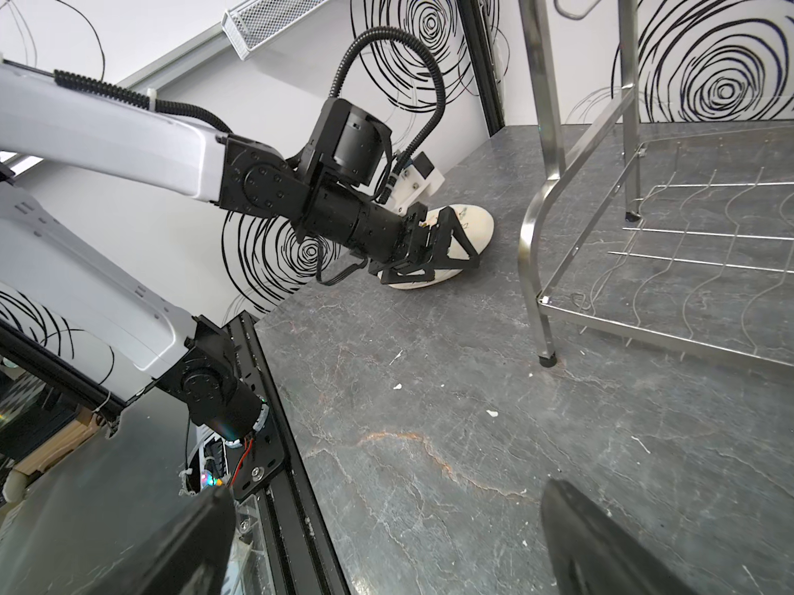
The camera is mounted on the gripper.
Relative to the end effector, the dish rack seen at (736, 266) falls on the right.
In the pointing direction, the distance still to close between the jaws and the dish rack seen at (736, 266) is 241 mm.
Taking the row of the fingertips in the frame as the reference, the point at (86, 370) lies above it.
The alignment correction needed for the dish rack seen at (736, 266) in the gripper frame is 338 mm to the right and 28 mm down.
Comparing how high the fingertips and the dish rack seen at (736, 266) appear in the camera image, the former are lower.
